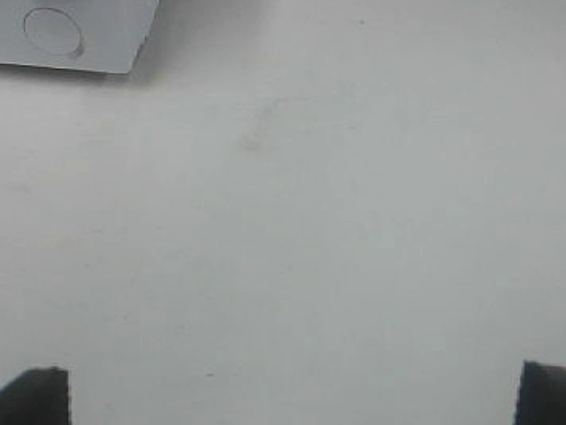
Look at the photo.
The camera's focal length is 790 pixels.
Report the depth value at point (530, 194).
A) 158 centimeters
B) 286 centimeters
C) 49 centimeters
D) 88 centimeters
C
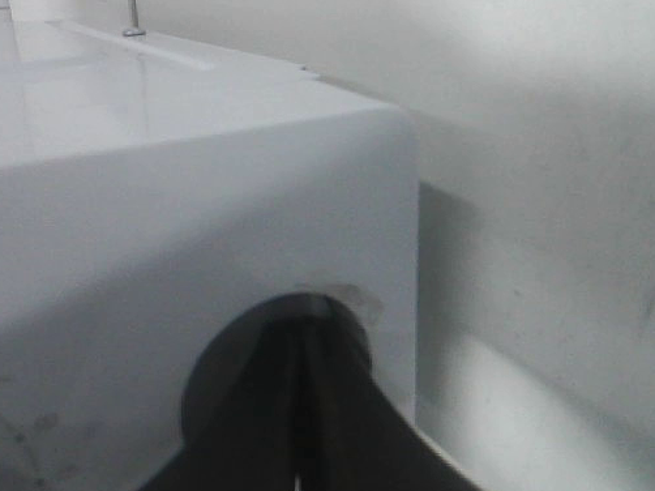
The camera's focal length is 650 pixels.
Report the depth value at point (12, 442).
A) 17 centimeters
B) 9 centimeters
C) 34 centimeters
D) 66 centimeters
B
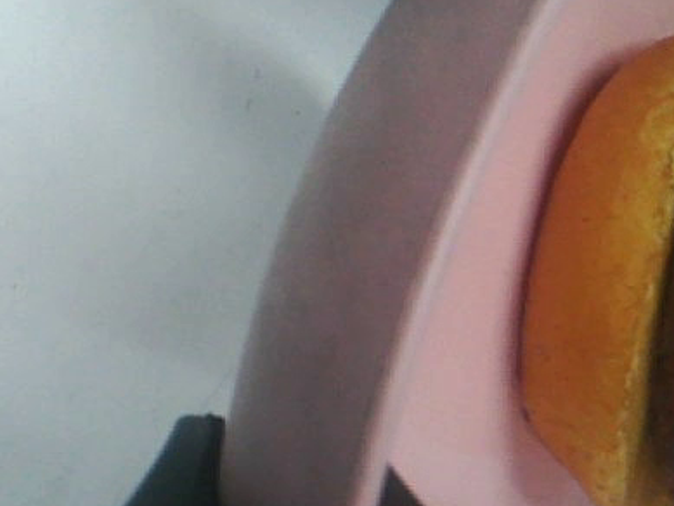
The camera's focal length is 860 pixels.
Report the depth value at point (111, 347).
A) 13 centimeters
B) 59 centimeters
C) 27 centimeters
C
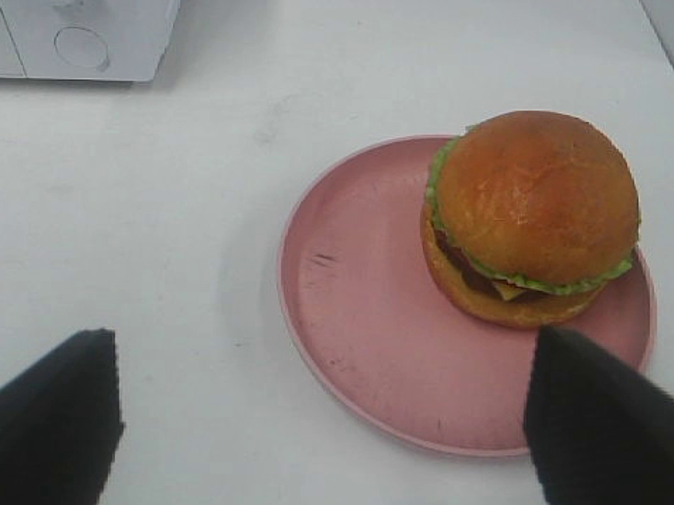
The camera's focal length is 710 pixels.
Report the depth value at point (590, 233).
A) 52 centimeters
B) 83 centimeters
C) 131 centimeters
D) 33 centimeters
D
